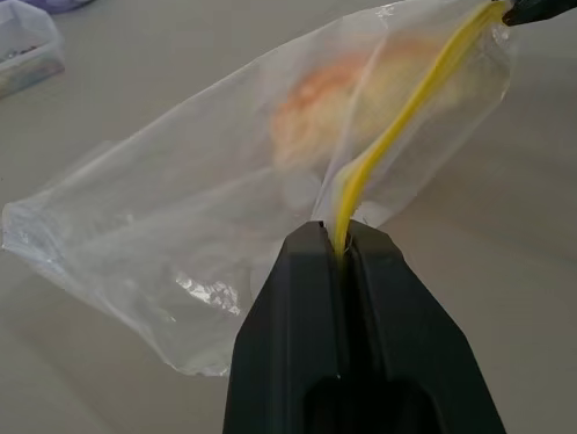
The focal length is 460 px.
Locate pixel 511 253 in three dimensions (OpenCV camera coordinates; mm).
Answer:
(84, 14, 172)

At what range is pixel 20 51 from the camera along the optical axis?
428 mm

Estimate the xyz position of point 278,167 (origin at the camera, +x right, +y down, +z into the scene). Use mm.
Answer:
(-4, -22, 201)

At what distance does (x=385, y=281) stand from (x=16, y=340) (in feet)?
0.570

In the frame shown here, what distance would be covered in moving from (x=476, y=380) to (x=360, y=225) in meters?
0.035

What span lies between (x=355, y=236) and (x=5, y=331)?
174mm

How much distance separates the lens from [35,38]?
1.359ft

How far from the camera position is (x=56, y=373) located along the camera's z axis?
168 millimetres

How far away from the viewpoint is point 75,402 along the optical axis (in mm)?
158

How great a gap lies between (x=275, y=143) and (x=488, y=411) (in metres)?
0.167

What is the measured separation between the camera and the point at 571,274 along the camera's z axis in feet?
0.528

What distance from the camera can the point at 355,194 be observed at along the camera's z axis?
91 mm

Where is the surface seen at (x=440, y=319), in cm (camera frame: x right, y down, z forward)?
(2.2, 1.5, 6.6)

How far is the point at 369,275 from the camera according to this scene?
0.072 metres

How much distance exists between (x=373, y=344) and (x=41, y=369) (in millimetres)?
155

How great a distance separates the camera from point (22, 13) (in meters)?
0.407

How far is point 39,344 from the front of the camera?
0.590 ft
